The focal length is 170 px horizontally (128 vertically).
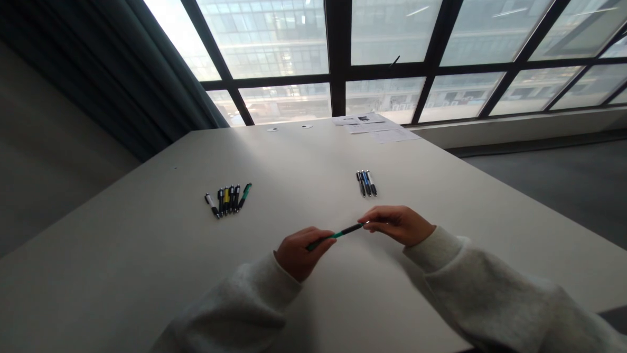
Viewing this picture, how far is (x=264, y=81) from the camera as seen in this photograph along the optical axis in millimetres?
1217

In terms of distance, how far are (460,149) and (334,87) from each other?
1548 millimetres

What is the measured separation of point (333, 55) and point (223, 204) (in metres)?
1.431

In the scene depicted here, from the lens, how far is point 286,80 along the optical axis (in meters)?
1.225

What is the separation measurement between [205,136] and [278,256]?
1.040 meters

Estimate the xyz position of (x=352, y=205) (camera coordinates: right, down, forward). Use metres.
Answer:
(0.101, 0.099, 0.418)

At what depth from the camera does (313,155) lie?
679mm

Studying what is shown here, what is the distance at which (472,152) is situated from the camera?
5.160 feet

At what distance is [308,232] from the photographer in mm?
301

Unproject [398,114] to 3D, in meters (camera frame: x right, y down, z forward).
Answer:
(0.887, -0.855, 1.588)

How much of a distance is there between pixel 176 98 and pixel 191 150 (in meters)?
0.677

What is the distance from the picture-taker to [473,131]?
142.2cm

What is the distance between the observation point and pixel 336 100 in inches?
52.45

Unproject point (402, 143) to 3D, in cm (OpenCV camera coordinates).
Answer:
(39.2, -19.3, 67.3)

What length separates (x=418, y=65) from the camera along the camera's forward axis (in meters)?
1.240

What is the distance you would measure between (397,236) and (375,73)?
64.73 inches

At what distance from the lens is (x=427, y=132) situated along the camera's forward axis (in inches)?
57.04
